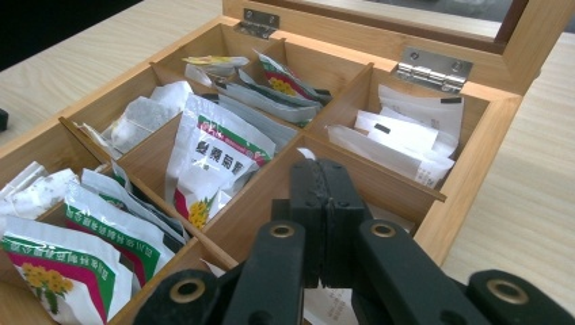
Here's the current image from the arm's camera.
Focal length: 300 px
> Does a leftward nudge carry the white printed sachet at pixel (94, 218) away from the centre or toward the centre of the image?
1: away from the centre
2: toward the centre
1
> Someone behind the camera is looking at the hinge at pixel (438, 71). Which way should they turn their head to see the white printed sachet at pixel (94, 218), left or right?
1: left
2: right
1
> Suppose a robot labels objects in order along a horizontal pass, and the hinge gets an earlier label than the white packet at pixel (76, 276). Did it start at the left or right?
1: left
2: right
2
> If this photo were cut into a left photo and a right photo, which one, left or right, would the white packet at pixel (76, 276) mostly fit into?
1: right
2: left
2
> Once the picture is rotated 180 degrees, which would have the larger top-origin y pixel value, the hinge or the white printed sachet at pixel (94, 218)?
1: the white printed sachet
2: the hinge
2
